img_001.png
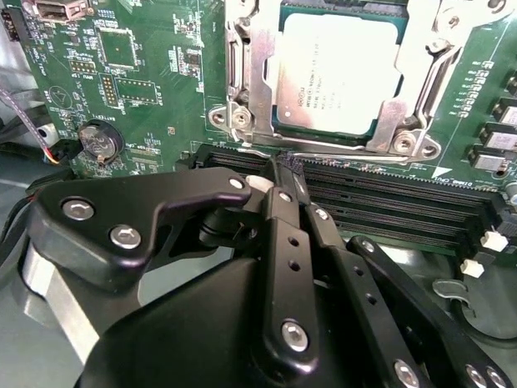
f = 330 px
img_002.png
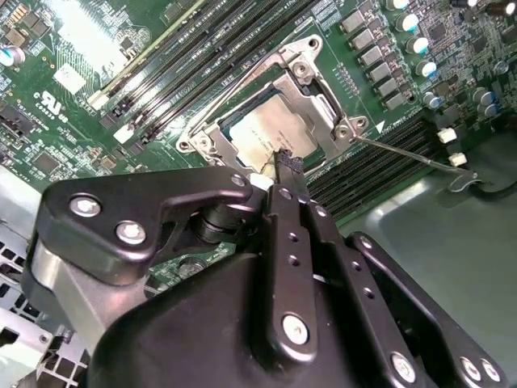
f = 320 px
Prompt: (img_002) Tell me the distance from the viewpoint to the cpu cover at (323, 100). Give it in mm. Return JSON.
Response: {"answer_mm": 171}

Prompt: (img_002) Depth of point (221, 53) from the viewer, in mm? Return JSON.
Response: {"answer_mm": 168}

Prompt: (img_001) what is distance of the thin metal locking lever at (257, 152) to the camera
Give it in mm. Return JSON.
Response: {"answer_mm": 160}

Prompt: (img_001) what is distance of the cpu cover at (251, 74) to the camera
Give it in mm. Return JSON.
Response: {"answer_mm": 130}

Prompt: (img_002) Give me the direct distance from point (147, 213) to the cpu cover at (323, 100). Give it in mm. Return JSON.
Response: {"answer_mm": 125}

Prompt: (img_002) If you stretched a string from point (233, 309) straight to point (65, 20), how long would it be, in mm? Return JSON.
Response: {"answer_mm": 167}

